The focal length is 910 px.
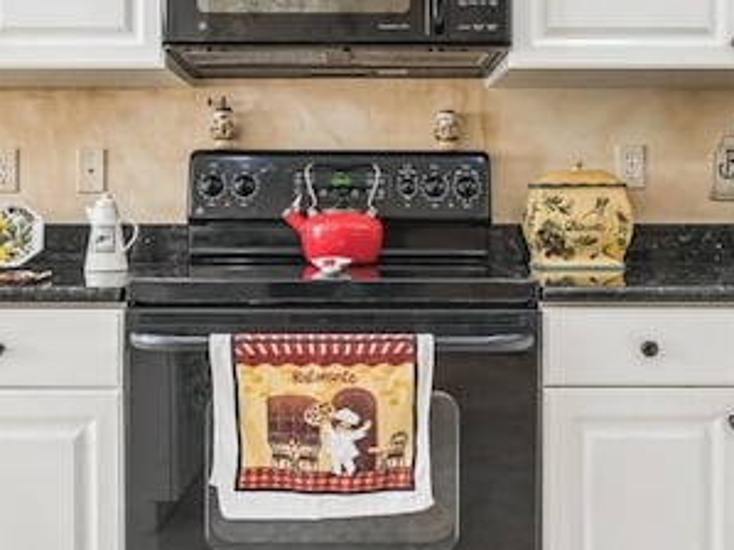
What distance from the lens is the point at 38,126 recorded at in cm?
224

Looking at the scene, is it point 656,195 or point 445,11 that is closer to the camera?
point 445,11

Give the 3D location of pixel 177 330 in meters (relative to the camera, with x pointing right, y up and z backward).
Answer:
(-0.34, -0.10, -1.64)

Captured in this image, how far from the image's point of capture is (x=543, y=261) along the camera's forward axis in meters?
2.01

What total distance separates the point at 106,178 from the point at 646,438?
54.8 inches

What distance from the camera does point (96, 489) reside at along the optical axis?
1.69 m

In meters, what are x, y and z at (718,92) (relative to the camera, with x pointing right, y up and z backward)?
(0.88, 0.46, -2.26)

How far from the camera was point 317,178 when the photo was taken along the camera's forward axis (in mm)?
2150

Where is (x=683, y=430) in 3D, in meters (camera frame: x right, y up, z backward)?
(0.58, -0.28, -1.70)

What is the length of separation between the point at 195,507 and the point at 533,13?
119cm

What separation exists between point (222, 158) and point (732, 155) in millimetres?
1264

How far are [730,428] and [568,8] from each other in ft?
2.93

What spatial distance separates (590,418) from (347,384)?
46 cm

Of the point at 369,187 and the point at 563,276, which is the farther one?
the point at 369,187

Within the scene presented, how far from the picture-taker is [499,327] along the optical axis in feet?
5.41

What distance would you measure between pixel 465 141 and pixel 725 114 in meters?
0.66

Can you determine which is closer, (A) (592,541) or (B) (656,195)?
(A) (592,541)

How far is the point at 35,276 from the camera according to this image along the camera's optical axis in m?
1.88

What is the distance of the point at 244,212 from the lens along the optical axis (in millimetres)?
2154

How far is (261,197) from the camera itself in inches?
84.8

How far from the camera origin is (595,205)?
78.4 inches
